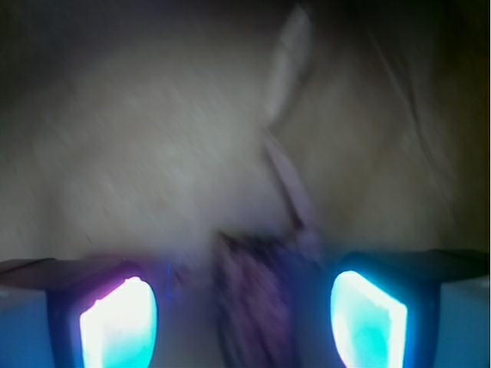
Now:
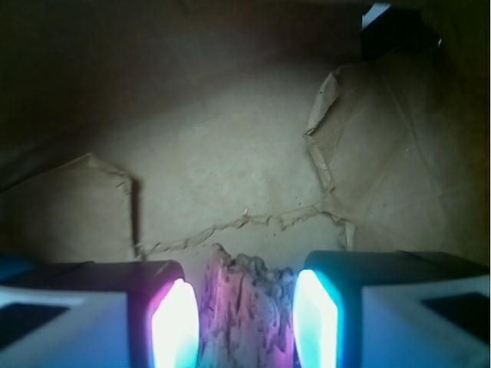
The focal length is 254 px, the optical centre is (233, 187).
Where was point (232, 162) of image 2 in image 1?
[140, 187]
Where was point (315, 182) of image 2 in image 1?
[281, 203]
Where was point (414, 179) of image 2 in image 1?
[417, 181]
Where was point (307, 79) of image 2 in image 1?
[250, 31]
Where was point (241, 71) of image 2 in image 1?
[134, 21]
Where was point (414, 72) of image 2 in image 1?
[416, 19]
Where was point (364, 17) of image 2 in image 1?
out of view
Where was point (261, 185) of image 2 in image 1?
[196, 219]
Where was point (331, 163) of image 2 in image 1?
[304, 172]
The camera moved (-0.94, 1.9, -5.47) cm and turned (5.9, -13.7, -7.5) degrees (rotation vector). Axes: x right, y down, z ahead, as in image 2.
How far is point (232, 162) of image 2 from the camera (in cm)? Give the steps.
Match in image 1: (140, 187)
Lens distortion: small
Without the rotation = (140, 187) rotated by (-5.9, 13.7, 7.5) degrees = (203, 205)
Parallax in y = 205 - 162 = 43 px
Pixels from centre = 205 - 187 = 18 px
Depth = (focal length * move down - pixels from centre * move ahead) / parallax = (254 * 1.9 - 18 * (-5.47)) / 43 = (482.6 - (-98.46)) / 43 = 581.06 / 43 = 13.5 cm
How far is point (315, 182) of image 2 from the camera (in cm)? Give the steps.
Match in image 1: (281, 203)
Lens distortion: small
Without the rotation = (281, 203) rotated by (-5.9, 13.7, 7.5) degrees = (345, 243)
Parallax in y = 243 - 182 = 61 px
Pixels from centre = 243 - 187 = 56 px
Depth = (focal length * move down - pixels from centre * move ahead) / parallax = (254 * 1.9 - 56 * (-5.47)) / 61 = (482.6 - (-306.32)) / 61 = 788.92 / 61 = 12.9 cm
